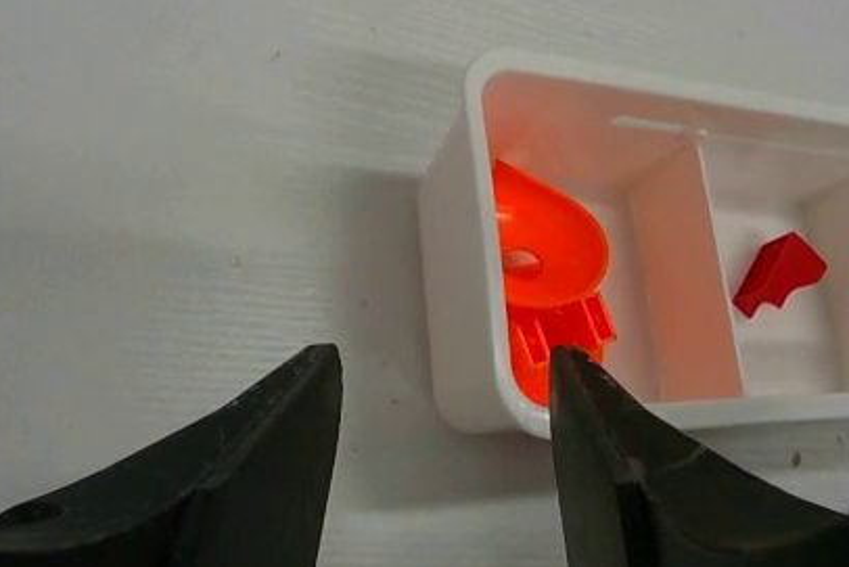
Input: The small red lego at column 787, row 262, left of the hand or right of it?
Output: Right.
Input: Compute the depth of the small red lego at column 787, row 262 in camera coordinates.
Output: 11.4 inches.
